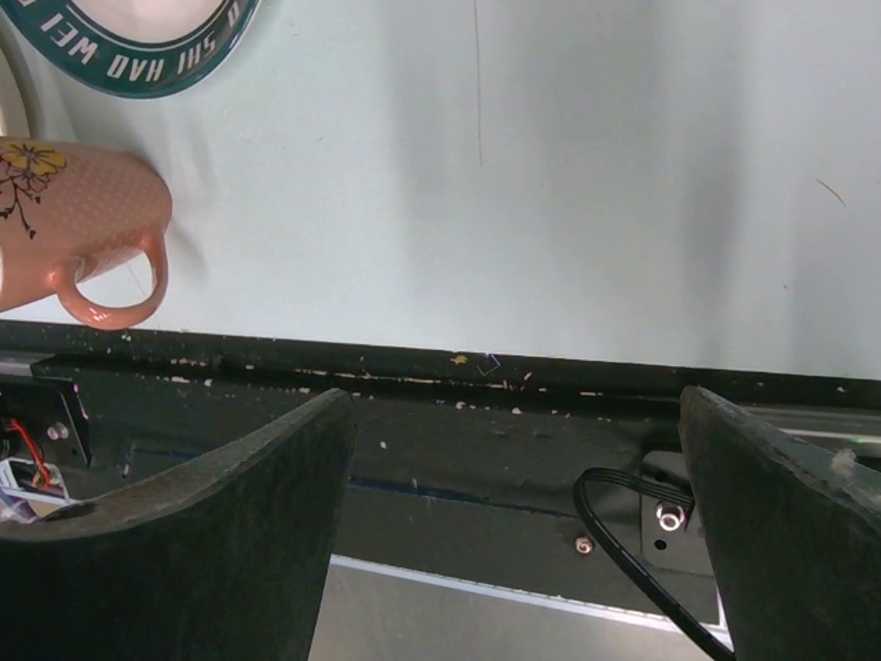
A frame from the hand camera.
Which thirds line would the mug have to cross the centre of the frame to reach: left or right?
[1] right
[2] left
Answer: [1]
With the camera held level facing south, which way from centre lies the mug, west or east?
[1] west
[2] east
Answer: [2]
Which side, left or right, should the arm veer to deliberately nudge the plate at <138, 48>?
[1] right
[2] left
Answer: [2]
